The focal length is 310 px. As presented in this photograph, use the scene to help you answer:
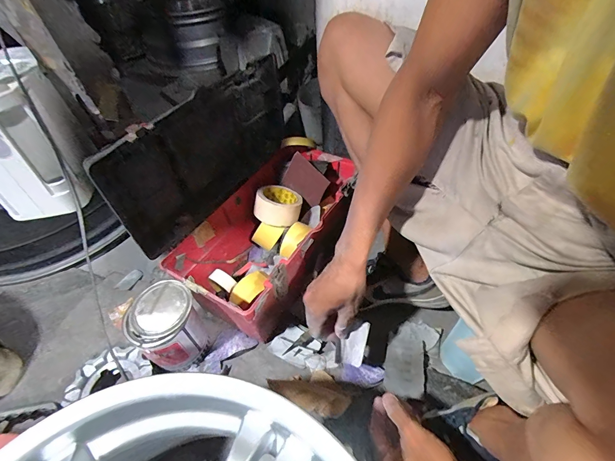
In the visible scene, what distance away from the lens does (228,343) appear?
582mm

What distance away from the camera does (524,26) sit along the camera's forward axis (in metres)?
0.22

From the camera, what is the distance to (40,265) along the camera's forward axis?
27.33 inches

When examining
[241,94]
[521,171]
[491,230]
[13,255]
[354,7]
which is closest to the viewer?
[521,171]

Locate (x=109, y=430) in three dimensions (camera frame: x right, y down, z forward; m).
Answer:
(-0.211, 0.214, 0.337)

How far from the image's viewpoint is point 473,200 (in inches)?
15.16

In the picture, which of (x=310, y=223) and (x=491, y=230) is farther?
(x=310, y=223)

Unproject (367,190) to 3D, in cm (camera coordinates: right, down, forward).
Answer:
(7.7, -5.1, 40.5)

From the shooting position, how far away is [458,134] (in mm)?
413

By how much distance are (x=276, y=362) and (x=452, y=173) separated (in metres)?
0.42

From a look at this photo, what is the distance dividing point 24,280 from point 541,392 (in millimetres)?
931

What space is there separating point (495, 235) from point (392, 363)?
0.31m

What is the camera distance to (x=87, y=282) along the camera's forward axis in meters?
0.69

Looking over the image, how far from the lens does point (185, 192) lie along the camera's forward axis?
0.56m

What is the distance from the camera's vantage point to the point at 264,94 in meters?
0.65

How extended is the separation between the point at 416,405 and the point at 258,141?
57.8 cm

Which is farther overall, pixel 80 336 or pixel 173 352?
pixel 80 336

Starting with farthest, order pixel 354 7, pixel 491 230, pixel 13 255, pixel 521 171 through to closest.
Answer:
pixel 13 255 → pixel 354 7 → pixel 491 230 → pixel 521 171

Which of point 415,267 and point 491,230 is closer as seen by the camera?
point 491,230

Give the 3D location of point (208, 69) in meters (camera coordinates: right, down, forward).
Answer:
(-0.327, -0.536, 1.044)

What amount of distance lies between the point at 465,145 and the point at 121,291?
0.70m

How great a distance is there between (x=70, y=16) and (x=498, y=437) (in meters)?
0.69

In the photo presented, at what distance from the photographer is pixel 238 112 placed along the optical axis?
606mm
